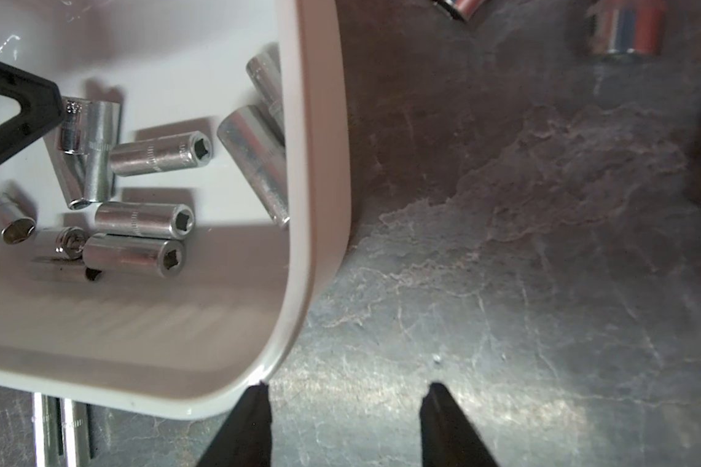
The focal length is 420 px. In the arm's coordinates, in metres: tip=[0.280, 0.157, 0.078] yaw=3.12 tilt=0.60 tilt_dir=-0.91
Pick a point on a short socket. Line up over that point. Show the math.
Short socket: at (81, 126)
Going straight down, the gripper lands at: (414, 317)
Offset right in the picture ≈ -0.164 m
Offset up in the picture ≈ 0.071 m
Picture right, in the arm's axes = (cos(yaw), sin(yaw)) = (cos(3.12), sin(3.12)) = (-1.000, 0.022)
Picture up, in the arm's axes = (-sin(yaw), cos(yaw)) = (-0.022, -1.000)
Move = offset right × picture right + offset up × picture up = -0.164 × (-1.000, 0.022) + 0.071 × (-0.022, -1.000) = (0.162, -0.075) m
Goal = tip + move = (0.280, 0.157) + (0.162, -0.075) = (0.442, 0.082) m
Length of the move = √(0.162² + (-0.075)²) = 0.179 m
Lined up to begin with (within 0.02 m)? 0.179 ≥ 0.02, so no
